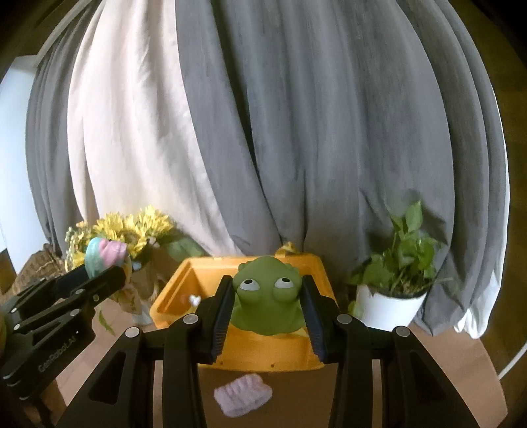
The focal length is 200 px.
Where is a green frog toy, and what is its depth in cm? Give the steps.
Position in the image: (266, 284)
Endpoints: (235, 298), (298, 293)
Apparent size = sqrt((298 - 235)**2 + (298 - 293)**2) = 63 px
Actual size ~ 3.4 cm
Distance = focal length * actual size / apparent size = 200 * 3.4 / 63 = 10.8 cm
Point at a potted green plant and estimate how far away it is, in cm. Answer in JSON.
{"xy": [381, 296], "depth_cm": 25.9}
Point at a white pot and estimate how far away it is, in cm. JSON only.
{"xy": [383, 312], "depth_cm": 26.4}
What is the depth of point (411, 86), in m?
0.210
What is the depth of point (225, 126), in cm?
32.9
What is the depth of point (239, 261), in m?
0.417
